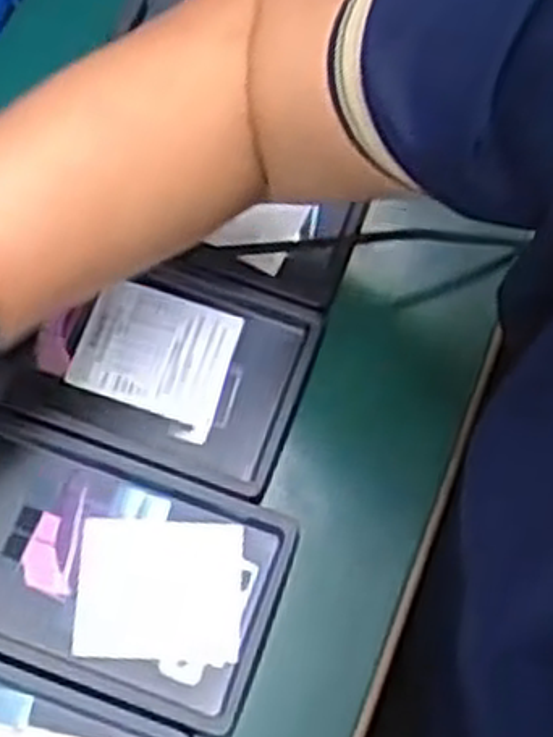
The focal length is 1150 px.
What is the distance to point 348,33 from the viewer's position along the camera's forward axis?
1.195 feet

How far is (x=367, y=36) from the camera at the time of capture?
0.355 m

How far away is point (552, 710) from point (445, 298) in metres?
0.253

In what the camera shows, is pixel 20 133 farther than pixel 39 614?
No

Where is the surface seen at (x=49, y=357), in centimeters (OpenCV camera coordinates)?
(-10.4, -0.5, 52.7)

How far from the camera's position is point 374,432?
53.5cm

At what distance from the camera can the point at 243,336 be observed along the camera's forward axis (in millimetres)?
537

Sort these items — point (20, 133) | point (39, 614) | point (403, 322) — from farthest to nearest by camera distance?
point (403, 322)
point (39, 614)
point (20, 133)

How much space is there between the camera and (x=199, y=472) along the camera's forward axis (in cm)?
50.7

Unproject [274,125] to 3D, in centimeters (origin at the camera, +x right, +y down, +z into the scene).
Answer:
(-0.1, -8.8, 41.3)

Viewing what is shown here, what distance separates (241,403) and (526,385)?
0.212m

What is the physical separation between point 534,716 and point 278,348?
22.7 centimetres

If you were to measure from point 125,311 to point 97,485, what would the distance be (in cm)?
8.3

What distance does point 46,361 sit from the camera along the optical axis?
0.527 meters

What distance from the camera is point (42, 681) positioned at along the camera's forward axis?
1.571 feet

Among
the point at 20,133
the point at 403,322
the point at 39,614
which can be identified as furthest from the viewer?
the point at 403,322

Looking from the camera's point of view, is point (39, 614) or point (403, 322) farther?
point (403, 322)

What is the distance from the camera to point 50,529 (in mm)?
503

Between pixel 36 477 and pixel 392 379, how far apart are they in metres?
0.167

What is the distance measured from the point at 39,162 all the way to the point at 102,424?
0.535ft

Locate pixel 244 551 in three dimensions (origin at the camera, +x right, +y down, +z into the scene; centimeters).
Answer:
(-1.4, 7.8, 50.3)

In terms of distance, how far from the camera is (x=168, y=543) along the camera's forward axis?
1.659ft
